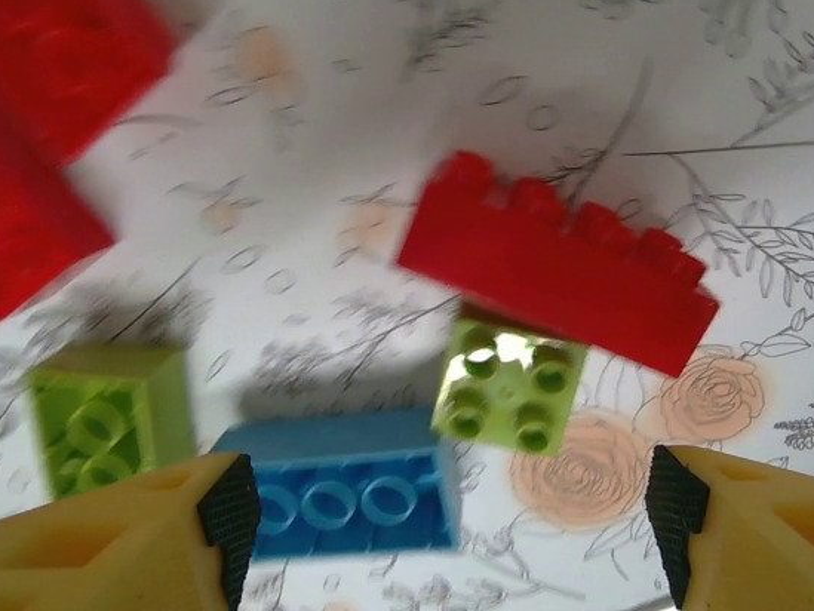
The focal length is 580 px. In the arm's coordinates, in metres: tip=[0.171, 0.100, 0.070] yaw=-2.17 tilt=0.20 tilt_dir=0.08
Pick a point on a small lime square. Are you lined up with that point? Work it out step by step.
Small lime square: at (509, 381)
Going straight down, the gripper lands at: (473, 359)
Gap right in the image ≈ 0.009 m
Gap up in the image ≈ -0.006 m
Image right, in the arm's axes = (cos(yaw), sin(yaw)) = (cos(-2.17), sin(-2.17)) = (-0.564, -0.826)
Image up, in the arm's axes = (-sin(yaw), cos(yaw)) = (0.826, -0.564)
Move = gap right × image right + gap up × image up = 0.009 × (-0.564, -0.826) + (-0.006) × (0.826, -0.564) = (-0.010, -0.004) m
Target = tip + move = (0.171, 0.100) + (-0.010, -0.004) = (0.161, 0.096) m
Length of the move = √((-0.010)² + (-0.004)²) = 0.011 m
Lined up (within 0.02 m)? 0.011 < 0.02, so yes
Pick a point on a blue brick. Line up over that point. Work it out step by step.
Blue brick: at (346, 499)
Going straight down, the gripper lands at: (473, 359)
Gap right in the image ≈ -0.032 m
Gap up in the image ≈ -0.040 m
Image right, in the arm's axes = (cos(yaw), sin(yaw)) = (cos(-2.17), sin(-2.17)) = (-0.564, -0.826)
Image up, in the arm's axes = (-sin(yaw), cos(yaw)) = (0.826, -0.564)
Move = gap right × image right + gap up × image up = -0.032 × (-0.564, -0.826) + (-0.040) × (0.826, -0.564) = (-0.015, 0.049) m
Target = tip + move = (0.171, 0.100) + (-0.015, 0.049) = (0.156, 0.149) m
Length of the move = √((-0.015)² + 0.049²) = 0.051 m
Lined up before moving (within 0.02 m)? 0.051 ≥ 0.02, so no
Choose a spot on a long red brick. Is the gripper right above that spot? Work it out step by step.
Long red brick: at (561, 261)
Going straight down, the gripper lands at: (473, 359)
Gap right in the image ≈ 0.019 m
Gap up in the image ≈ 0.027 m
Image right, in the arm's axes = (cos(yaw), sin(yaw)) = (cos(-2.17), sin(-2.17)) = (-0.564, -0.826)
Image up, in the arm's axes = (-sin(yaw), cos(yaw)) = (0.826, -0.564)
Move = gap right × image right + gap up × image up = 0.019 × (-0.564, -0.826) + 0.027 × (0.826, -0.564) = (0.012, -0.031) m
Target = tip + move = (0.171, 0.100) + (0.012, -0.031) = (0.183, 0.069) m
Length of the move = √(0.012² + (-0.031)²) = 0.033 m
Lined up (within 0.02 m)? 0.033 ≥ 0.02, so no
